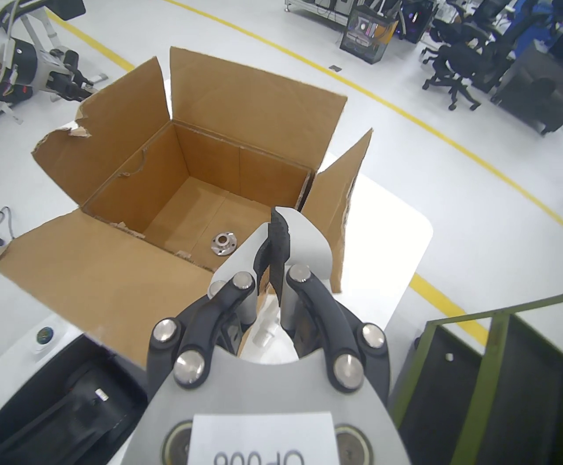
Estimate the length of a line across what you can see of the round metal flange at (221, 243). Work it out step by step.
True span ≈ 5.4 cm
Edge pixels: (211, 245), (236, 242)
Span in pixels = √((236 − 211)² + (245 − 242)²) = 25 px
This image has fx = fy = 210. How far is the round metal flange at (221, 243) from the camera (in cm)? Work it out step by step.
Distance from the camera = focal length × true span / span in pixels = 210 × 5.4 / 25 = 45.4 cm
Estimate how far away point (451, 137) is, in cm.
180.6
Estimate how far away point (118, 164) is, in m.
0.34
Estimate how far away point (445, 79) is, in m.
2.10
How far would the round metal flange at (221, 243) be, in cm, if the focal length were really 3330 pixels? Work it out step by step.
Distance from the camera = focal length × true span / span in pixels = 3330 × 5.4 / 25 = 719.3 cm
